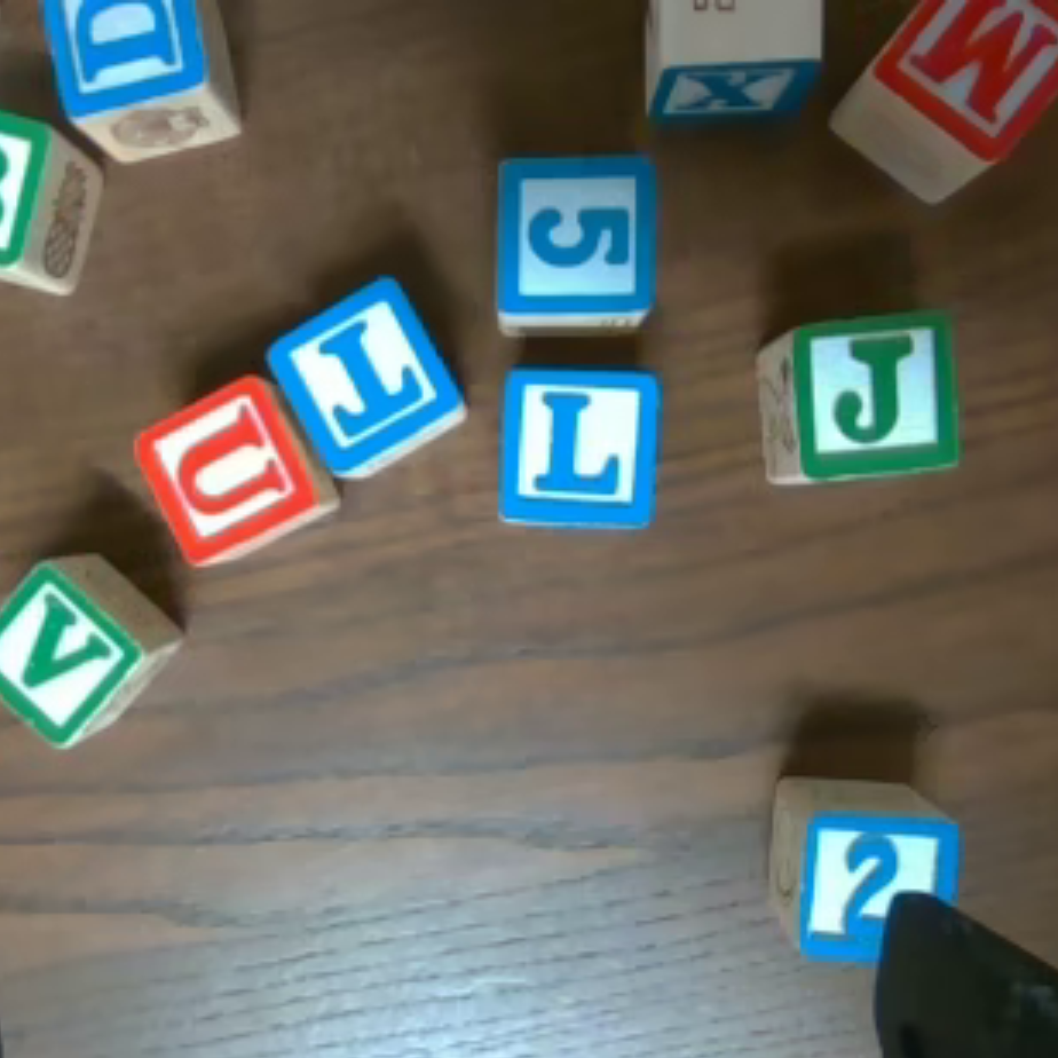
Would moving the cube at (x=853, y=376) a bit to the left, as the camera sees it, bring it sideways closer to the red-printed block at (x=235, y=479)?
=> yes
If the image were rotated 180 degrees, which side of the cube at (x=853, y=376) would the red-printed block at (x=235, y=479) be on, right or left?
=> right
